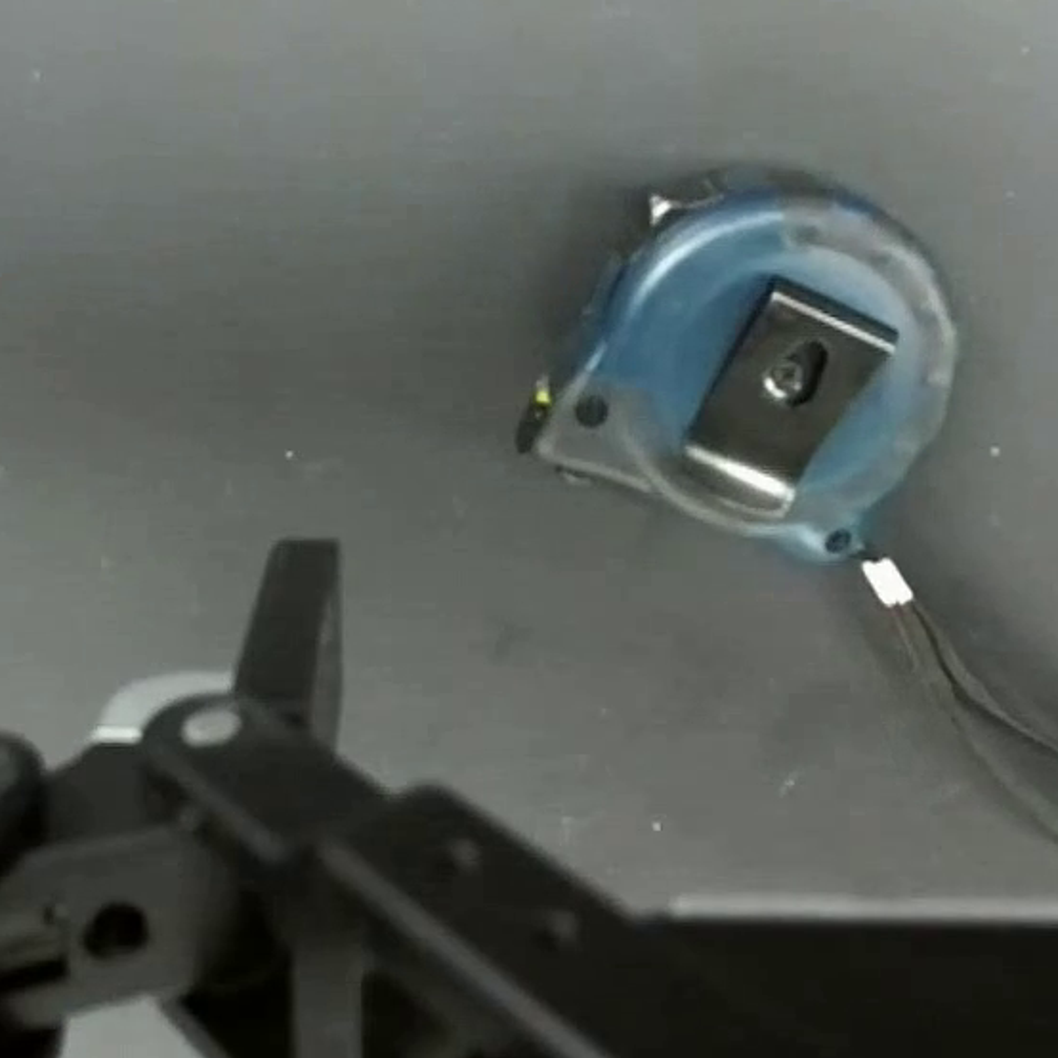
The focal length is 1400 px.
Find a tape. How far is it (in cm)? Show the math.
Pixel: (692, 321)
Endpoints: (597, 290), (944, 418)
Size in pixels = √((944 - 597)² + (418 - 290)²) = 370 px
Actual size ≈ 6.1 cm
Depth = focal length · actual size / size in pixels = 1400 · 6.1 / 370 = 23.1 cm
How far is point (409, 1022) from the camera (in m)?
0.101
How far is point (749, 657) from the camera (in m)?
0.281
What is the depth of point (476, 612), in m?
0.281
